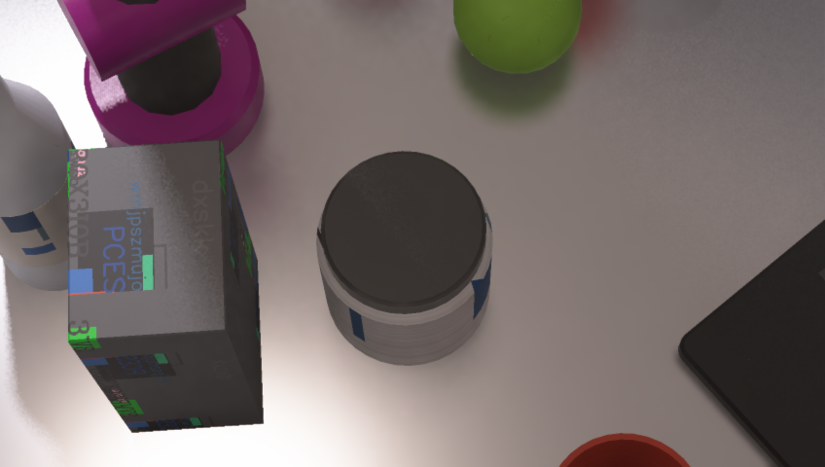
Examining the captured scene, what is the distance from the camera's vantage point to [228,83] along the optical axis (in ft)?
3.226

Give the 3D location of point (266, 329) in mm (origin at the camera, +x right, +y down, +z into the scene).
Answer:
(-77, 50, 974)

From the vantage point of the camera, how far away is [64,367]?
0.969 m

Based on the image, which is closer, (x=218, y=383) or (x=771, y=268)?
(x=218, y=383)

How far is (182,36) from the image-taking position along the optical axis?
0.886 m

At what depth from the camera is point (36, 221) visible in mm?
888

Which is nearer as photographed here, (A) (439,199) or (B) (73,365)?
(A) (439,199)

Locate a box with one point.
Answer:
(164, 285)

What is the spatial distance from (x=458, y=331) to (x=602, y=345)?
0.084 meters

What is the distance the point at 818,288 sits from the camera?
37.92 inches

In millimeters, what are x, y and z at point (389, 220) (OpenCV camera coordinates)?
(-11, -6, 887)

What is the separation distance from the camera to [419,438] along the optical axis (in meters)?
0.953

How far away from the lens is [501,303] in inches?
38.44

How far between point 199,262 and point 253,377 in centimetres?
12.1

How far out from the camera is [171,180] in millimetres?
820

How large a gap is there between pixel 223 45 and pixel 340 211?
0.151m

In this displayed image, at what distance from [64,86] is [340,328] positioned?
212 millimetres

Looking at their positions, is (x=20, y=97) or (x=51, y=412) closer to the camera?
(x=20, y=97)
